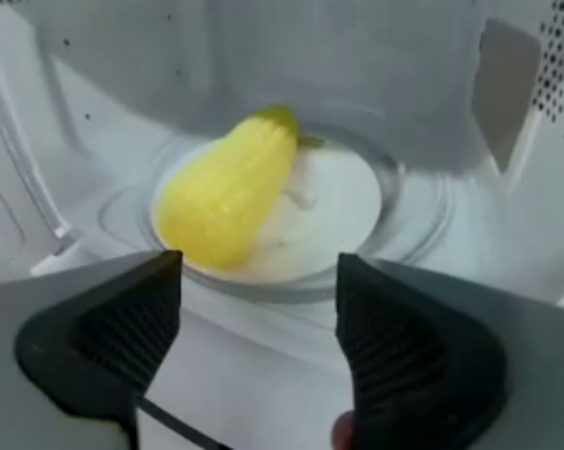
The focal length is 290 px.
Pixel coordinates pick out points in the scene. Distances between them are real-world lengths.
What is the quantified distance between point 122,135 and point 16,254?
0.420ft

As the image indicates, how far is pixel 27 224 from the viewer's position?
0.176 m

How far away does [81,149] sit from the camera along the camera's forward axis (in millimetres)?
192

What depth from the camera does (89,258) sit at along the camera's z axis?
0.228 meters

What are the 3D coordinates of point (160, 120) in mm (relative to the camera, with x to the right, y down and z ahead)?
(-121, -98, 261)

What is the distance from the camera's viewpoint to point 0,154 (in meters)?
0.140

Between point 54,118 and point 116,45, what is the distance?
0.082 m

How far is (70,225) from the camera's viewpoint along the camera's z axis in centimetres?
20.5

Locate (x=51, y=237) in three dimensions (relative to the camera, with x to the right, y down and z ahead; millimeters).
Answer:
(-176, 22, 197)

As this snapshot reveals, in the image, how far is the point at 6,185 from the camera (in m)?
0.152

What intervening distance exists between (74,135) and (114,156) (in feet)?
0.141

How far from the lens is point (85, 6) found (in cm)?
14.3

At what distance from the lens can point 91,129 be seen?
0.194 metres

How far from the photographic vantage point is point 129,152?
233 millimetres

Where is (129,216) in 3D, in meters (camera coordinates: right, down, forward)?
(-0.115, -0.001, 0.211)
